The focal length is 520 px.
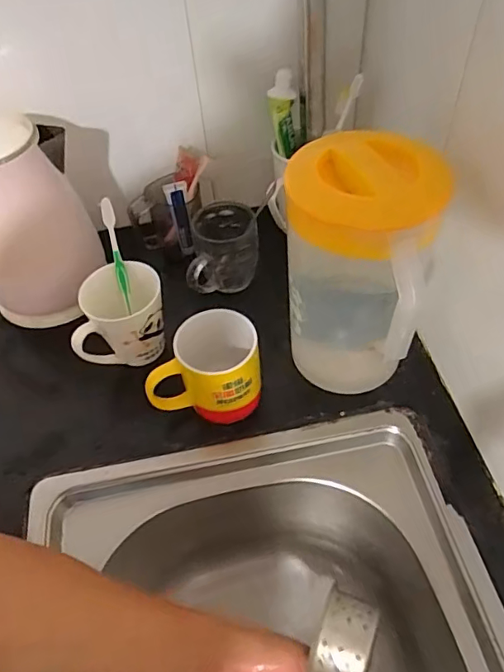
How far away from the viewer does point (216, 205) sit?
0.64 meters

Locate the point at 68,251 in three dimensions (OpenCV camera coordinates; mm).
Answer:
(-205, -95, 582)

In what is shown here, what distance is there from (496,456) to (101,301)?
1.416 ft

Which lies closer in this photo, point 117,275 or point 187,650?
point 187,650

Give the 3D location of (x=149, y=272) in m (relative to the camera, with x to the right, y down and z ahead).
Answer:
(-0.106, -0.067, 0.539)

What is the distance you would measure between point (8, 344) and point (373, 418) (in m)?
0.46

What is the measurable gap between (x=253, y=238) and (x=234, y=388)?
0.20m

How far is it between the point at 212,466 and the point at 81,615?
0.628 feet

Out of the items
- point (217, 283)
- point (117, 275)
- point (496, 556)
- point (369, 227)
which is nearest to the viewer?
point (369, 227)

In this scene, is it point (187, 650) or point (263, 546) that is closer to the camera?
point (187, 650)

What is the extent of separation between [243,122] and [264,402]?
1.536 feet

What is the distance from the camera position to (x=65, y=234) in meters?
0.57

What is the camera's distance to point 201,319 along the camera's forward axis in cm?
52.1

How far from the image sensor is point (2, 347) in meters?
0.66

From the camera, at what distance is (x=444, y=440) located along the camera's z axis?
53.0 cm

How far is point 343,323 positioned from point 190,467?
223 millimetres

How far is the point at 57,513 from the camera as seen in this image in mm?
498

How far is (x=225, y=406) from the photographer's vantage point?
1.697 ft

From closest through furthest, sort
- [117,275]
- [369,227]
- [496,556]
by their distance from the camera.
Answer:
[369,227] < [496,556] < [117,275]

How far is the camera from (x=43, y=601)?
0.34 metres

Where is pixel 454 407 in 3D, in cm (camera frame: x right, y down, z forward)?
(21.3, 7.5, 54.6)

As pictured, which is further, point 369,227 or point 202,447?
point 202,447

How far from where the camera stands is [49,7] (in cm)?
69.1
